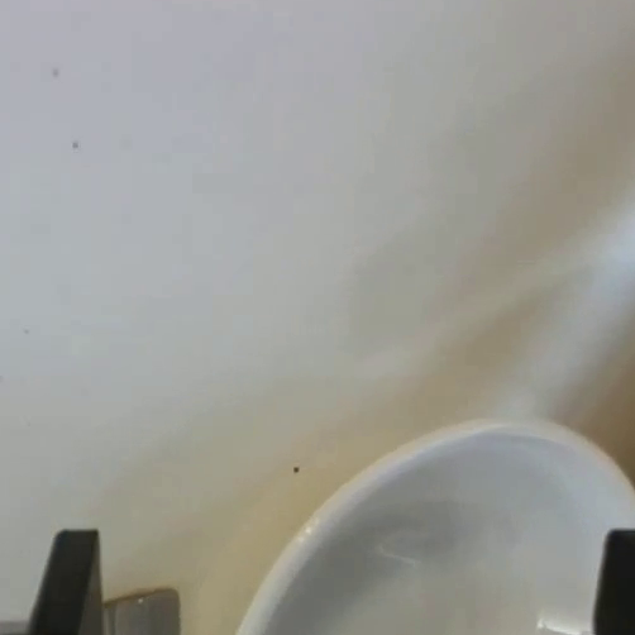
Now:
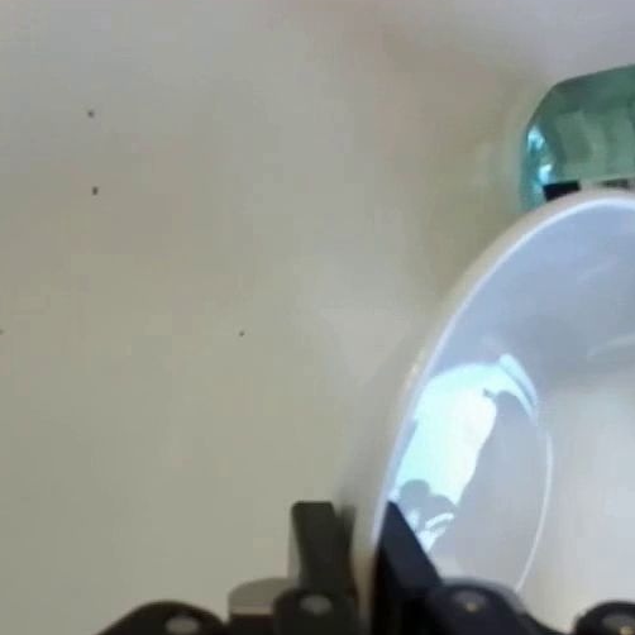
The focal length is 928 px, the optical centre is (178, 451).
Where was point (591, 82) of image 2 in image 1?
out of view
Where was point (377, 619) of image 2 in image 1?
on the gripper
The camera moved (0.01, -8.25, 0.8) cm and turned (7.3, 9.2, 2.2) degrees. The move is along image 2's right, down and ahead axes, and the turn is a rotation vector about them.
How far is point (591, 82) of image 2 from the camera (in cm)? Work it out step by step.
In image 1: out of view, so can't triangulate
Depth by eye ≈ 25.2 cm
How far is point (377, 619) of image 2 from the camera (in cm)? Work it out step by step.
In image 1: it moves with the camera, so can't triangulate
Depth by eye ≈ 14.6 cm
